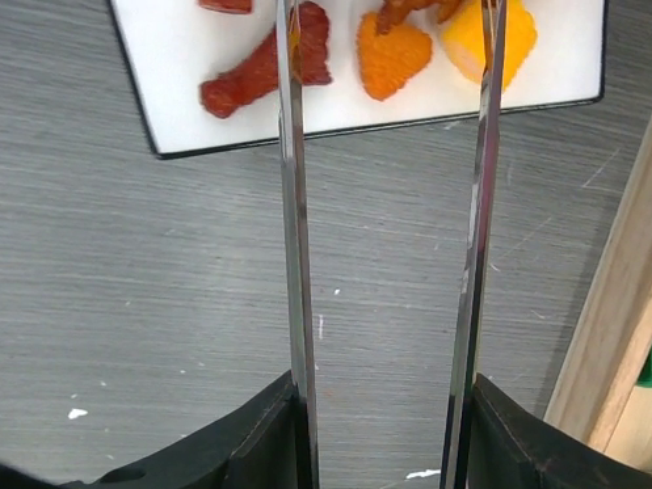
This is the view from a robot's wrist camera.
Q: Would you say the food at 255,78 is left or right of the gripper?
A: Left.
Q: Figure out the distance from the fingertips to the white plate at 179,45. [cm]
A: 16.9 cm.
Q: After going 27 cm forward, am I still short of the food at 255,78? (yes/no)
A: No.
